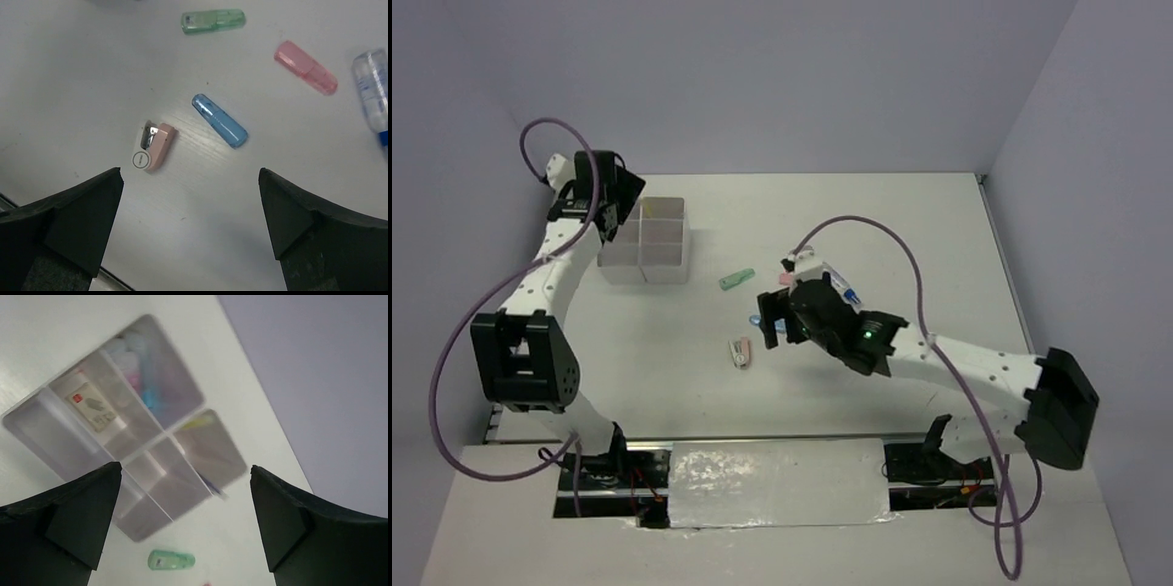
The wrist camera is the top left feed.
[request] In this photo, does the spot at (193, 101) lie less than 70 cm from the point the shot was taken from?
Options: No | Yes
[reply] Yes
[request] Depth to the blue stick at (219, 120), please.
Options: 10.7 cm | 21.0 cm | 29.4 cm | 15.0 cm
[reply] 29.4 cm
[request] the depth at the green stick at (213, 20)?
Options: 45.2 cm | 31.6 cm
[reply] 31.6 cm
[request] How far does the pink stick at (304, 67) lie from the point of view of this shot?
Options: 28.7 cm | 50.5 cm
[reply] 28.7 cm
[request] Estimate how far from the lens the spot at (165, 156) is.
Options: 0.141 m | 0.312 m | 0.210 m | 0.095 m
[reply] 0.312 m
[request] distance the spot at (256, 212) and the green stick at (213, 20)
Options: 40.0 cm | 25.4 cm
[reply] 25.4 cm
